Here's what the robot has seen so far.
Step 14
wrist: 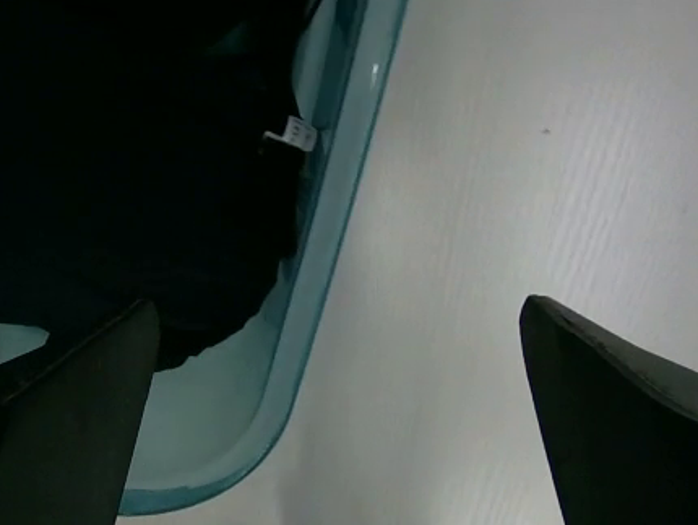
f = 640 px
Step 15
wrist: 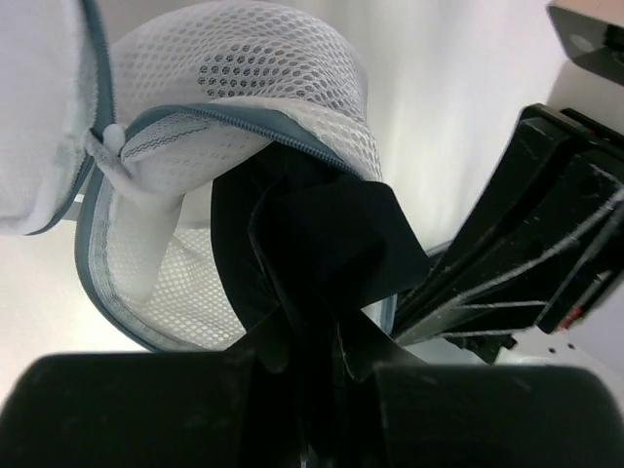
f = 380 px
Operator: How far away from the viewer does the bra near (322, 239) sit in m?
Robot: 0.097
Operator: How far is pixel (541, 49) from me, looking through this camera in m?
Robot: 0.455
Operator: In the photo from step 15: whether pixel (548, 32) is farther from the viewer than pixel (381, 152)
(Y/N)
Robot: Y.
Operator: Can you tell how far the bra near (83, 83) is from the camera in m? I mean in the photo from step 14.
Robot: 0.254
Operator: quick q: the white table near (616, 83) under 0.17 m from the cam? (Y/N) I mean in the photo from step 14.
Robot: N.
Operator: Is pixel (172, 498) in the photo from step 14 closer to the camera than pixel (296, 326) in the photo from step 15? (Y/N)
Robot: N.
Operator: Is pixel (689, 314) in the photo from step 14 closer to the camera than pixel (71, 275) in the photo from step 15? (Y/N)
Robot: N.
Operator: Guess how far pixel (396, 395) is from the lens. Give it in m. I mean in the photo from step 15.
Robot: 0.032
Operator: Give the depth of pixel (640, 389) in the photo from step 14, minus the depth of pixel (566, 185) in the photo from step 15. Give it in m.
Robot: -0.059
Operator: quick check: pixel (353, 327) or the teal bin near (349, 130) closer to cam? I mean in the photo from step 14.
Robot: teal bin near (349, 130)
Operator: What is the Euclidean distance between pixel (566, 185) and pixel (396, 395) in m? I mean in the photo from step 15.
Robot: 0.156
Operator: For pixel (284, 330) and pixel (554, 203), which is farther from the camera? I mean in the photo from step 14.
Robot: pixel (554, 203)
